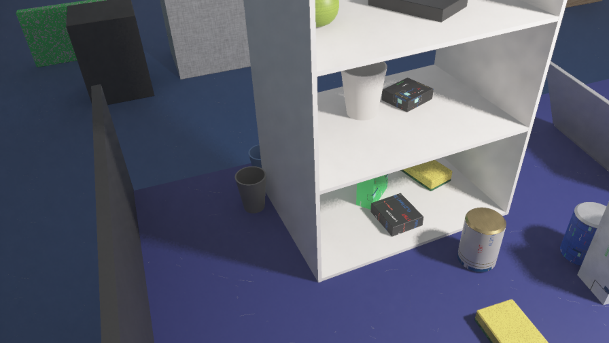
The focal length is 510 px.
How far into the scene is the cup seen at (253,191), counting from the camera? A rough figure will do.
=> About 1104 millimeters
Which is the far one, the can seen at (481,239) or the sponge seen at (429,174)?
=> The sponge
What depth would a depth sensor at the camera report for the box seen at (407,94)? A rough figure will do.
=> About 1047 millimeters
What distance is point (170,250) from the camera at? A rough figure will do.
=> About 1069 millimeters
